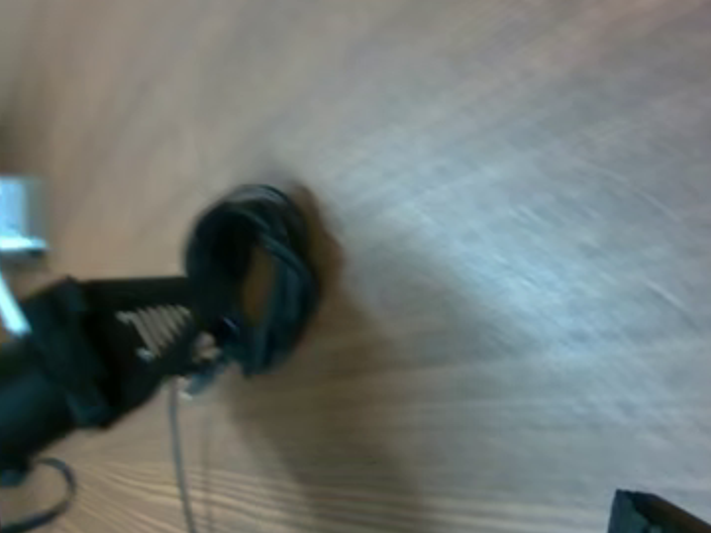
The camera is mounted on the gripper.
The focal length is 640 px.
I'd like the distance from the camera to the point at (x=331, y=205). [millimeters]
It's about 285 mm away.

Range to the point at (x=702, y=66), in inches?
About 6.5 in.

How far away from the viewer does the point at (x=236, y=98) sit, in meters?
0.351 m from the camera.

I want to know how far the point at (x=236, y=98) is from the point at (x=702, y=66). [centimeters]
Around 24.3 cm, point to point.

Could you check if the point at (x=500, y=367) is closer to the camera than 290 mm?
yep

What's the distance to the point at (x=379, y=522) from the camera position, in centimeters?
Somewhere near 26.1 cm.

